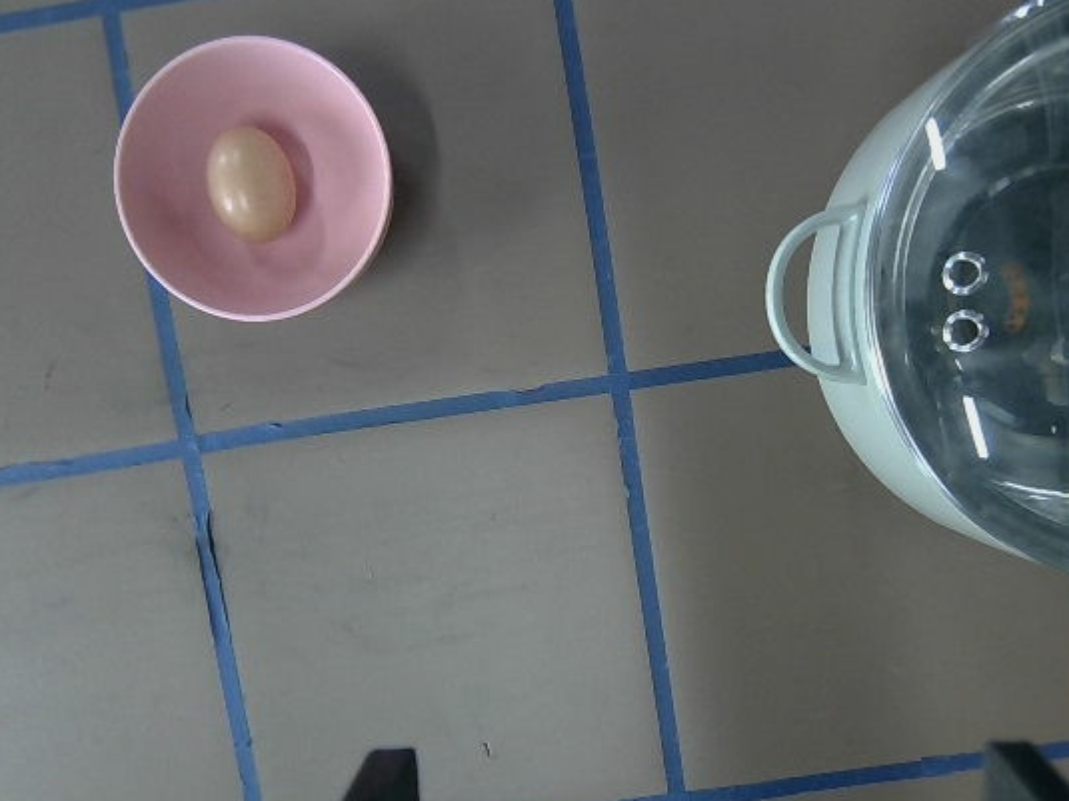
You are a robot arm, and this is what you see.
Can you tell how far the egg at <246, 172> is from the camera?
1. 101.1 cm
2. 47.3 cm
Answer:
2. 47.3 cm
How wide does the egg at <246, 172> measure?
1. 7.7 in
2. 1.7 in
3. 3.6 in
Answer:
2. 1.7 in
